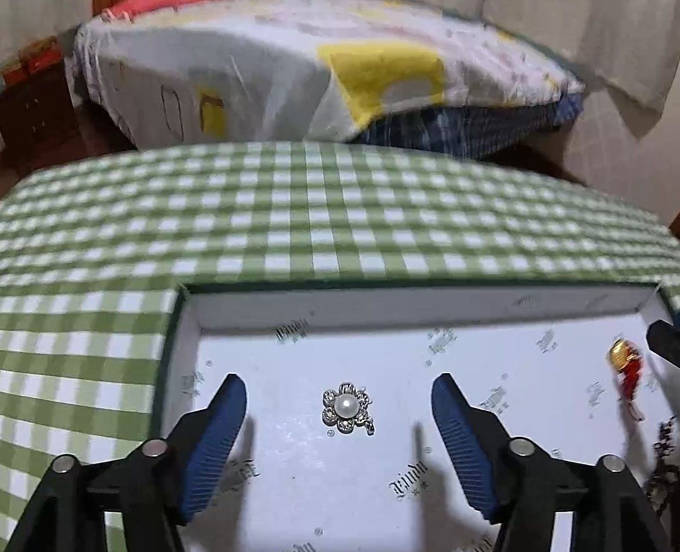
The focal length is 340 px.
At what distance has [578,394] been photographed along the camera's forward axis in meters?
0.151

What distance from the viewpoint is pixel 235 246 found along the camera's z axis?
213 millimetres

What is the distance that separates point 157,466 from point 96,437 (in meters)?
0.092

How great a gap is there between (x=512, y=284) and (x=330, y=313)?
9.5cm

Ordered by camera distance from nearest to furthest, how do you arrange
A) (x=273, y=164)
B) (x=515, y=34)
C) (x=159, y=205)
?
(x=159, y=205), (x=273, y=164), (x=515, y=34)

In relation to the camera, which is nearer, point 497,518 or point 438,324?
point 497,518

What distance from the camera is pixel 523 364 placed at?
162 mm

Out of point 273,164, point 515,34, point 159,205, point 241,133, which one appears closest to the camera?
point 159,205

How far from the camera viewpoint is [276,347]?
0.156 meters

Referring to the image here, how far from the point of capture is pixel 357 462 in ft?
0.411

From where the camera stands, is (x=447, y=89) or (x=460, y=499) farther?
(x=447, y=89)

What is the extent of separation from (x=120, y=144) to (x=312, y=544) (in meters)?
1.661

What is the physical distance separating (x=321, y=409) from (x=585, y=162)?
169.9cm

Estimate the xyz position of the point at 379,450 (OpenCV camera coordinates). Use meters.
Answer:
(0.017, 0.074, 0.129)

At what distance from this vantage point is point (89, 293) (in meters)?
0.166

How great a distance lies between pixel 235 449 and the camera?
0.123m

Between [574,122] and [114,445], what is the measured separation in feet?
5.762

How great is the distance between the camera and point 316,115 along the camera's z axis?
0.317m

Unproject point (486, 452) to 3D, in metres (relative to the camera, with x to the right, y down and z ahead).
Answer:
(0.037, 0.044, 0.071)

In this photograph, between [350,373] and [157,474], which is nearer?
[157,474]

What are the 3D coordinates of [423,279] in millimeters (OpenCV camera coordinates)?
(39, 1, 152)

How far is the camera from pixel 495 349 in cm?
16.6

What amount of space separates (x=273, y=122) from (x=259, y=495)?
36.9cm
